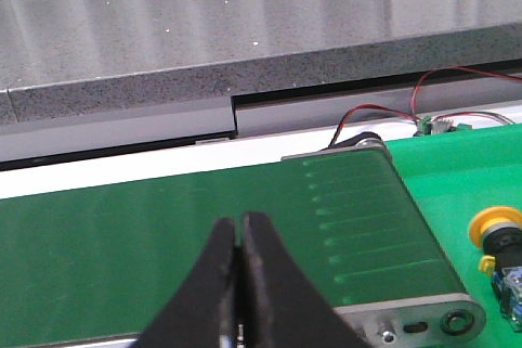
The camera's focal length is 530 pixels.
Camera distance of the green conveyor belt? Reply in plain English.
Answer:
Its depth is about 32.5 centimetres.
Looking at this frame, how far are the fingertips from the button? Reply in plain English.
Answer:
About 27.6 centimetres from the button.
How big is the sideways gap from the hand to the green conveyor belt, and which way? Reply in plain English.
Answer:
Roughly 8.1 centimetres left for the green conveyor belt.
